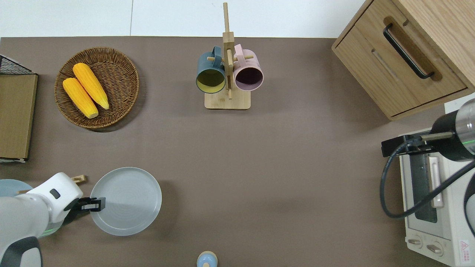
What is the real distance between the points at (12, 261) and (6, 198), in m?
0.101
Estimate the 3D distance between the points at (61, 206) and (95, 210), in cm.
12.3
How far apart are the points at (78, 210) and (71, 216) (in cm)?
2.4
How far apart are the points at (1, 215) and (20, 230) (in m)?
0.041
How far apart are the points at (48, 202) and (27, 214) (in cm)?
5.7
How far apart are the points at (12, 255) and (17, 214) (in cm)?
6.1
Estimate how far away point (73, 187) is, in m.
0.504
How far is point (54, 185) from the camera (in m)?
0.496
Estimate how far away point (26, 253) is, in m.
0.404
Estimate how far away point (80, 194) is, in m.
0.509
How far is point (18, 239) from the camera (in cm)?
40.6
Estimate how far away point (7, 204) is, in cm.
40.3
